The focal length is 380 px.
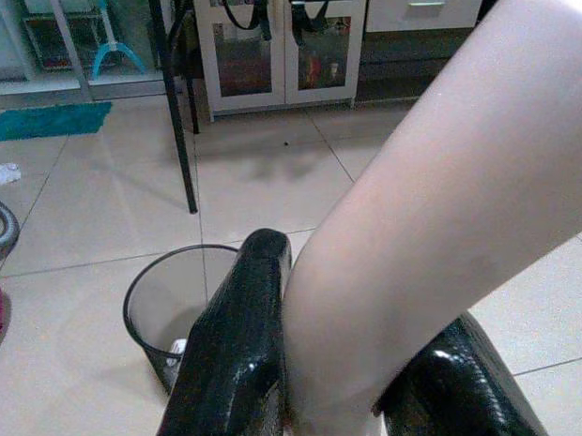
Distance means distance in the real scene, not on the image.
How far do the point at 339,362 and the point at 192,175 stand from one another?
1.25 m

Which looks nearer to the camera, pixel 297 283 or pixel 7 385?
pixel 297 283

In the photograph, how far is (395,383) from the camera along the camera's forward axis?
0.06m

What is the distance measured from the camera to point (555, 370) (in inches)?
29.70

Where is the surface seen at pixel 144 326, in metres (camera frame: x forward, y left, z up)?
(0.659, 0.255, -0.188)

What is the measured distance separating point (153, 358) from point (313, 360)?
0.62 metres

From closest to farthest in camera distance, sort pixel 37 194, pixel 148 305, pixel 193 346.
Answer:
pixel 193 346 < pixel 148 305 < pixel 37 194

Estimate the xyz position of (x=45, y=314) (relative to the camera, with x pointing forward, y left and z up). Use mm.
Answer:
(866, 559, -220)

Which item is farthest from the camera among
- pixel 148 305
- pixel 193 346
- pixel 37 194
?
pixel 37 194

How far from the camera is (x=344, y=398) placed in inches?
2.52

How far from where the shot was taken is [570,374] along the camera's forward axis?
749 mm

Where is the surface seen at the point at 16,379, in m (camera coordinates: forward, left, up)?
(0.764, 0.548, -0.322)

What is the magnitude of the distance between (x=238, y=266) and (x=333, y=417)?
3.2cm

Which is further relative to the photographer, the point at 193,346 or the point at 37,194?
the point at 37,194

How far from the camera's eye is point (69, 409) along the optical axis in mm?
718

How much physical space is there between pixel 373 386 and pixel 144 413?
781mm

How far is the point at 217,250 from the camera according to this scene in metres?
0.70

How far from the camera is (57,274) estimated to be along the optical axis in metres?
0.95

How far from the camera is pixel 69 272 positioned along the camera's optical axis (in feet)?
3.13

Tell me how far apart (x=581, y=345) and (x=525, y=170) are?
95.2 cm

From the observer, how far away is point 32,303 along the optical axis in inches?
35.04

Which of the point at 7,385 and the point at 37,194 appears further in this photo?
the point at 37,194
